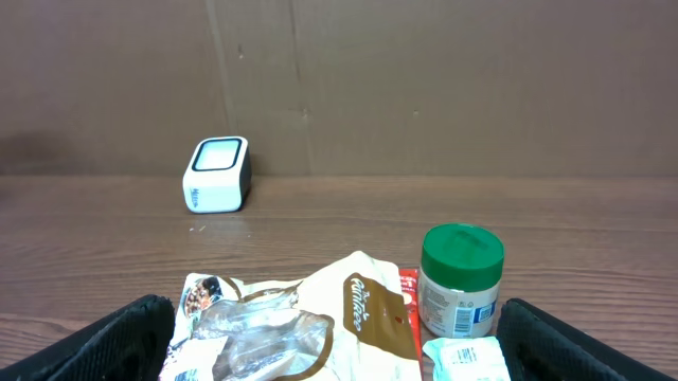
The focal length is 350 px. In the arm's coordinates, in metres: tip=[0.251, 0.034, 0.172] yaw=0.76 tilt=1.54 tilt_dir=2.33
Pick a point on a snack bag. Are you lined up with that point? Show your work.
Snack bag: pixel (316, 327)
Spot straight below the gripper: below the picture
Offset right in the picture ≈ -0.025 m
Offset up in the picture ≈ 0.116 m
Picture right, in the arm's axes = (cos(yaw), sin(yaw)) = (cos(0.76), sin(0.76)) = (0.725, 0.689)
Picture up, in the arm's axes = (-sin(yaw), cos(yaw)) = (-0.689, 0.725)
Move = offset right × picture right + offset up × picture up = -0.025 × (0.725, 0.689) + 0.116 × (-0.689, 0.725) = (-0.098, 0.067) m
Target = tip + move = (0.251, 0.034) + (-0.098, 0.067) = (0.153, 0.101) m
Distance to move = √((-0.098)² + 0.067²) = 0.119 m
Lined up (within 0.02 m)? 0.119 ≥ 0.02, so no
